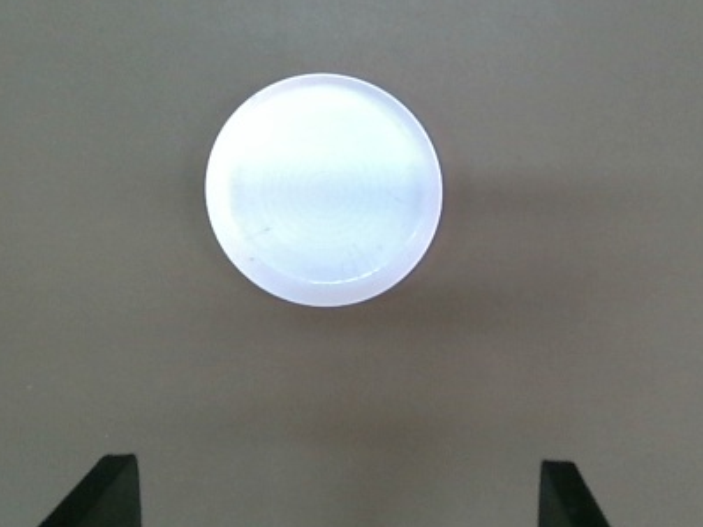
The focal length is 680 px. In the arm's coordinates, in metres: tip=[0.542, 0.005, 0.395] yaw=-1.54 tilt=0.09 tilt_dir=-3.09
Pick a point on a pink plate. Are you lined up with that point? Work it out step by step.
Pink plate: pixel (325, 189)
Spot straight below the gripper: (370, 202)
Gap right in the image ≈ -0.037 m
Gap up in the image ≈ 0.011 m
Image right, in the arm's axes = (cos(yaw), sin(yaw)) = (cos(-1.54), sin(-1.54)) = (0.031, -1.000)
Image up, in the arm's axes = (-sin(yaw), cos(yaw)) = (1.000, 0.031)
Move = gap right · image right + gap up · image up = -0.037 · (0.031, -1.000) + 0.011 · (1.000, 0.031) = (0.010, 0.037) m
Goal = tip + move = (0.542, 0.005) + (0.010, 0.037) = (0.552, 0.042) m
Length of the move = √(0.010² + 0.037²) = 0.038 m
Lined up (within 0.02 m)? 0.038 ≥ 0.02, so no
